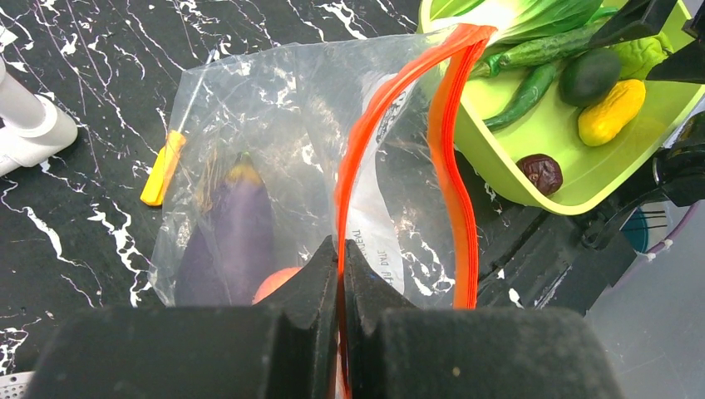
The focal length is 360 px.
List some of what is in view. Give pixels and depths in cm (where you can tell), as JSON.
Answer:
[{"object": "zip-top bag", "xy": [275, 116], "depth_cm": 35.7}, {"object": "zipper", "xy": [449, 165]}]

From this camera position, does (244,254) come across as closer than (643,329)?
Yes

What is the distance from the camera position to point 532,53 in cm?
40.9

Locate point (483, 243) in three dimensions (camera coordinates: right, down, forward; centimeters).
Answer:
(15.7, 4.6, 41.0)

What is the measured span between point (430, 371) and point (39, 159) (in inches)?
14.37

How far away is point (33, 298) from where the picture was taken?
28.7cm

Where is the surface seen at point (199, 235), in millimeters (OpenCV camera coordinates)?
(-131, 29, 321)

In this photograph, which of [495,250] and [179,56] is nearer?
[179,56]

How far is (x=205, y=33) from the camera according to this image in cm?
35.6

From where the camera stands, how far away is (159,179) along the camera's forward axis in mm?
309

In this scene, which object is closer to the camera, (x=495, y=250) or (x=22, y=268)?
(x=22, y=268)

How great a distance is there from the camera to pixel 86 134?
0.314 m

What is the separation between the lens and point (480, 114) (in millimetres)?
427

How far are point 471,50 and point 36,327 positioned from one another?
366mm

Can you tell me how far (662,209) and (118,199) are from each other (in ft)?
2.181

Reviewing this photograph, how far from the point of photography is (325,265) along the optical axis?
10.8 centimetres

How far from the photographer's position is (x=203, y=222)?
0.324 meters

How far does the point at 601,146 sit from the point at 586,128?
3.2cm
